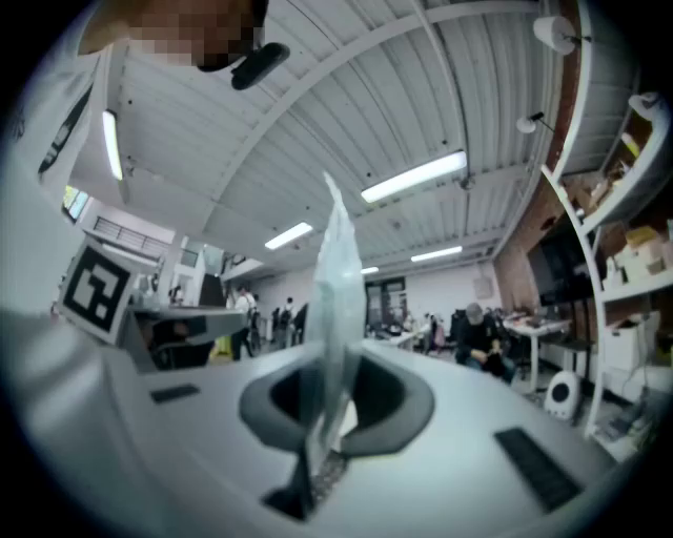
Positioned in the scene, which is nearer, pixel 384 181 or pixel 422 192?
pixel 384 181

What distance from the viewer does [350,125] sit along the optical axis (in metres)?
1.366

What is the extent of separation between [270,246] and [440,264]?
16.156ft

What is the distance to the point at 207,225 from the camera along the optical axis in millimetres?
2974

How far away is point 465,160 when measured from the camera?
119.9 centimetres

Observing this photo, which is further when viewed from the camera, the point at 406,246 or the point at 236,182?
the point at 406,246

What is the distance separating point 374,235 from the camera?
3.625 metres

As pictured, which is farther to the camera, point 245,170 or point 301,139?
point 245,170

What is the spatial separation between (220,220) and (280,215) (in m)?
1.413

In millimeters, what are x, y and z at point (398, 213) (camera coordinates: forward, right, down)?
(2470, 965, -844)

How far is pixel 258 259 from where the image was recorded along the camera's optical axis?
428.2 cm

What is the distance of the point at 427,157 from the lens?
5.369ft

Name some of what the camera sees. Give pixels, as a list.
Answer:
- thin clear plastic sheet [337, 285]

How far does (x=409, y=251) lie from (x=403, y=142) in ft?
10.330

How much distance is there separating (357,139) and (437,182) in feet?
4.562

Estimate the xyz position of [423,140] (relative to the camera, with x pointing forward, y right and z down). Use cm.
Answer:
(143.2, 97.3, -145.4)

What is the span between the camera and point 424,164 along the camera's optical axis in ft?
4.523

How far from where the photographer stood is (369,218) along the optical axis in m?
2.752
